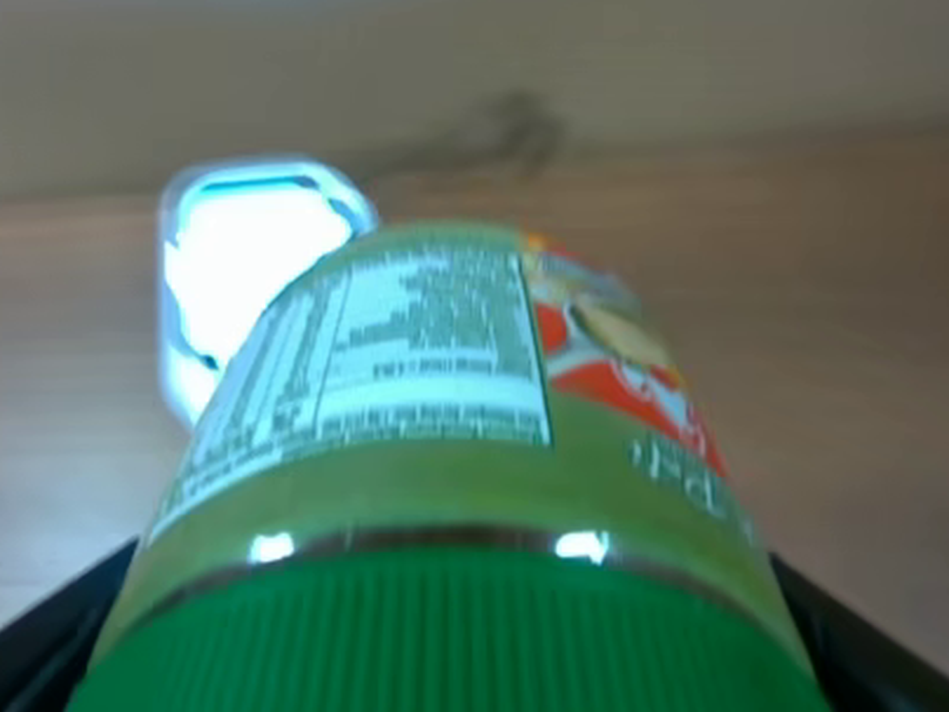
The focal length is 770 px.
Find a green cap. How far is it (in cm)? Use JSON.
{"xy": [414, 630], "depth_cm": 5.3}
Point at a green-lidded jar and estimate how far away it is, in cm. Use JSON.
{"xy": [449, 546], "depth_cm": 5.8}
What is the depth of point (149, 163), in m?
0.45
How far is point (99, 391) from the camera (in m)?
0.42
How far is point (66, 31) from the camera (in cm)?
35.6
